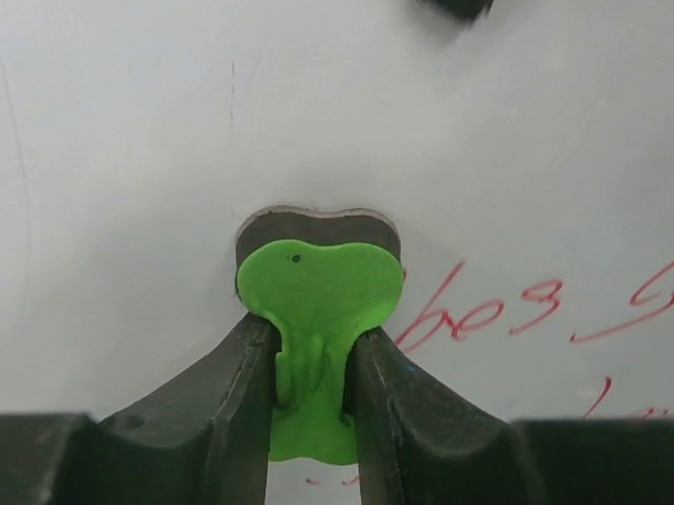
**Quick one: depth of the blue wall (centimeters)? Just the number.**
no blue wall in this image

**Depth reading at the green-handled eraser (centimeters)? Just the number.**
11.7

**how far away is point (435, 166) from point (309, 9)
I need it in centimeters. Just the number.**
4.5

